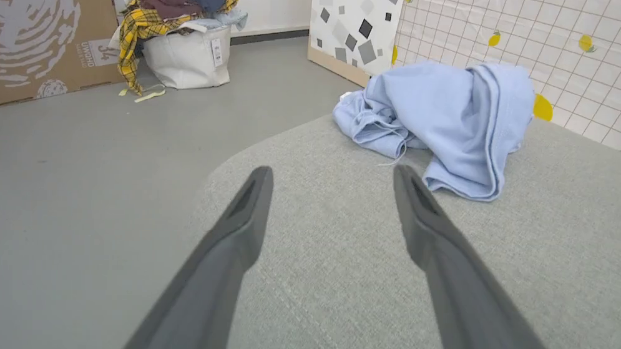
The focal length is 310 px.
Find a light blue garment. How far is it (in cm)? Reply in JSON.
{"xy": [434, 106], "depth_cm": 33.0}
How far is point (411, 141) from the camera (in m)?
0.348
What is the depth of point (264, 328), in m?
0.217
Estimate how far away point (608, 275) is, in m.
0.230
